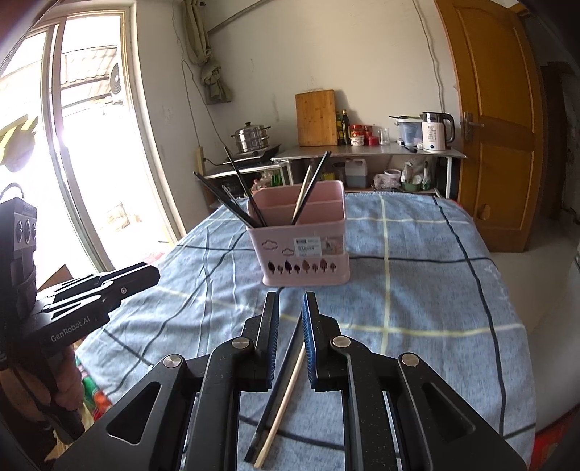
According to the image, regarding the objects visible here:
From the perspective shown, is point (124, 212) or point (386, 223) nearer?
point (386, 223)

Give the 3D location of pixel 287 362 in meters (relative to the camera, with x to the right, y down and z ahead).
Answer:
(-0.001, 0.145, 0.244)

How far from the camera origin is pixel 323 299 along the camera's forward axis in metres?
0.321

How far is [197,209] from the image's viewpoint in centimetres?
163.4

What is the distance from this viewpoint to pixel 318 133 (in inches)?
59.45

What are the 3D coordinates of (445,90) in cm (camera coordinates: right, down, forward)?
(113.6, -110.3, 101.5)

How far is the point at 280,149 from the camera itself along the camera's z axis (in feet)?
5.674

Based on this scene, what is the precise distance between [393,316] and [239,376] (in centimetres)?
26.0

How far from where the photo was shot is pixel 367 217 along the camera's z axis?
0.513m

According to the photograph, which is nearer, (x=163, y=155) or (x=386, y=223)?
(x=386, y=223)

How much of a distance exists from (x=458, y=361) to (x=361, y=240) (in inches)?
11.72

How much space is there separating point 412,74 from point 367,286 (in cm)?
165.2

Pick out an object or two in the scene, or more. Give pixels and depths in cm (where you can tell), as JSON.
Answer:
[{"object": "pink divided utensil holder", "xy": [301, 254], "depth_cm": 33.3}, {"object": "blue checked tablecloth", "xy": [417, 290], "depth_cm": 28.7}, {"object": "bright window", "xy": [73, 145]}, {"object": "loose black chopstick", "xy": [271, 399], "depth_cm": 20.5}]

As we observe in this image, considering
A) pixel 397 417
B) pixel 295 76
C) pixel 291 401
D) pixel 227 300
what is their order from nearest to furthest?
pixel 397 417 → pixel 291 401 → pixel 227 300 → pixel 295 76

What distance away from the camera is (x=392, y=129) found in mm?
1352

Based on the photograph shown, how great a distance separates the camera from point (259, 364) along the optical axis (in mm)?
71

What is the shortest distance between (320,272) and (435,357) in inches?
8.42

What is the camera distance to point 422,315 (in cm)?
25.0
